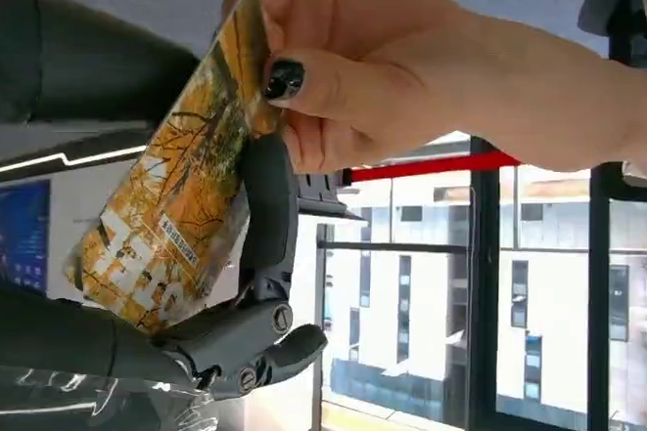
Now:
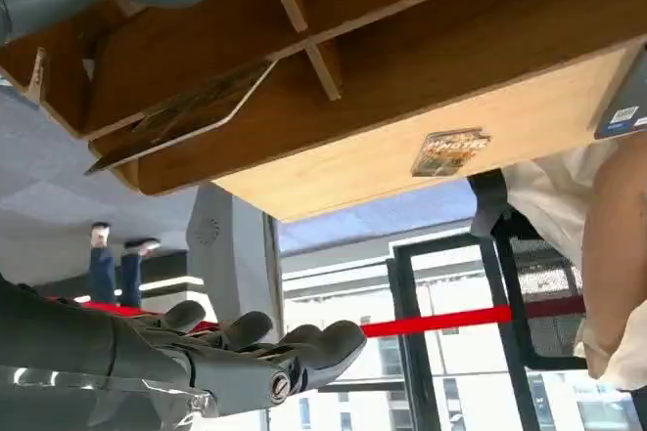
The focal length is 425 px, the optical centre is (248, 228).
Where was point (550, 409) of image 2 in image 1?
[627, 303]
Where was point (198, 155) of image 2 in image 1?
out of view
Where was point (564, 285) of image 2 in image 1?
out of view
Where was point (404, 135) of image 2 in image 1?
out of view
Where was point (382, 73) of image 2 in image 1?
out of view
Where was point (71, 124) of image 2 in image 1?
out of view
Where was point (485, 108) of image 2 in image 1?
out of view
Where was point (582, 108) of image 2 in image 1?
out of view
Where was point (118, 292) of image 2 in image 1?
hidden
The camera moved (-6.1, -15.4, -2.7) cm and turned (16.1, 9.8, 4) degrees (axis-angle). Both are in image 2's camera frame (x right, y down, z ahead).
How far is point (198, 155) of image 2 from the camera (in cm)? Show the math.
Same point in image 1: out of view, so can't triangulate
Depth by eye ≈ 18.2 cm
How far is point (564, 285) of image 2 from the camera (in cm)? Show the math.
Same point in image 1: out of view, so can't triangulate
Depth by eye ≈ 98.0 cm
